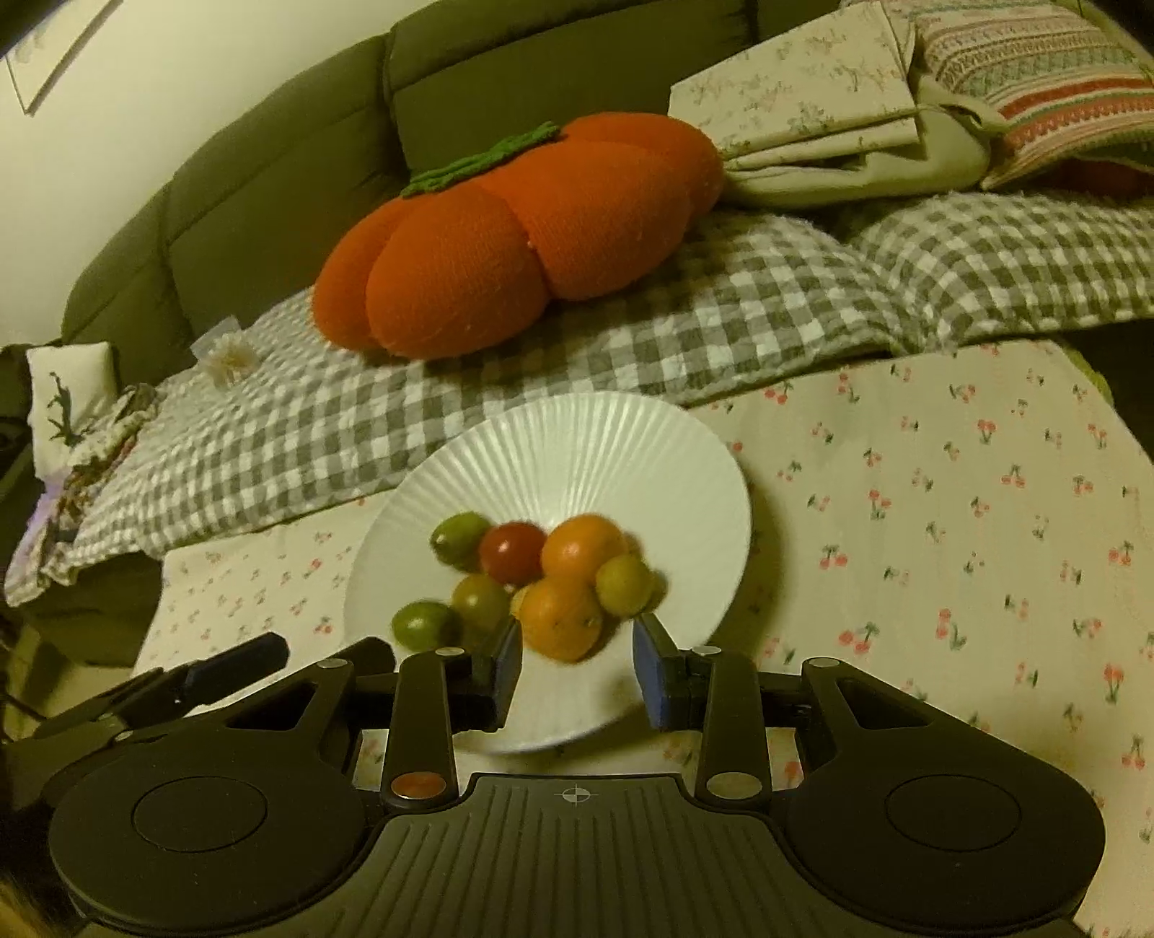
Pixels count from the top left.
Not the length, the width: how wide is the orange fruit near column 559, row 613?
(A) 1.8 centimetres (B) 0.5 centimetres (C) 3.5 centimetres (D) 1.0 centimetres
C
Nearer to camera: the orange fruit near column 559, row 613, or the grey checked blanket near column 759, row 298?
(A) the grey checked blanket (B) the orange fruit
B
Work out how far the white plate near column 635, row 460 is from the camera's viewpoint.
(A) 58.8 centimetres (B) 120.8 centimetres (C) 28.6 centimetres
C
